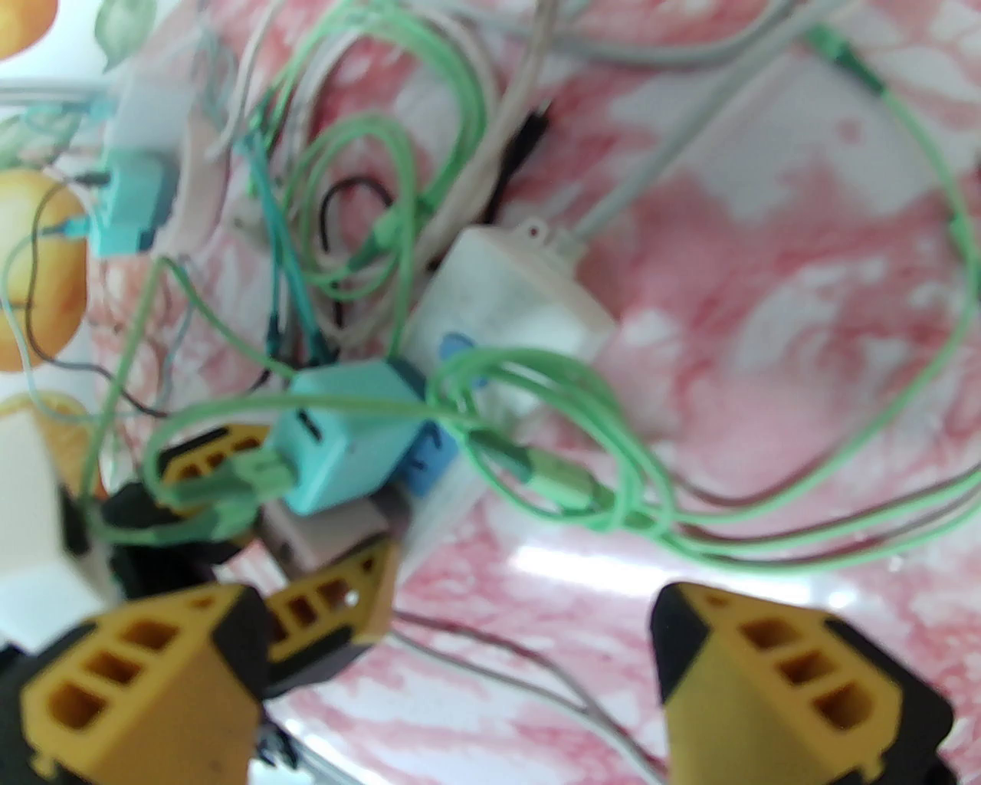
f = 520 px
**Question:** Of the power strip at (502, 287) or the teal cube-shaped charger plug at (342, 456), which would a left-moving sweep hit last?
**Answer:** the teal cube-shaped charger plug

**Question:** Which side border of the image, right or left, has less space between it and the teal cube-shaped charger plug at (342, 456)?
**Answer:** left

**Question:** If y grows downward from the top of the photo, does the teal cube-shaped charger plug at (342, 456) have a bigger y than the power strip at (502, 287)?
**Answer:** yes

